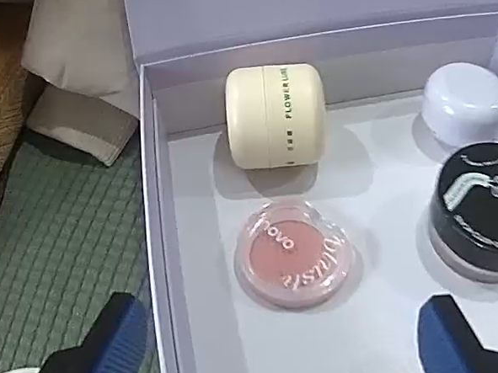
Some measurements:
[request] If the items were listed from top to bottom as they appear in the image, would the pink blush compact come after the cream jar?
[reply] Yes
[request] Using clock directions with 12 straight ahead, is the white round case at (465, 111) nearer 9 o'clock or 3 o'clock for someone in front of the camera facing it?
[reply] 9 o'clock
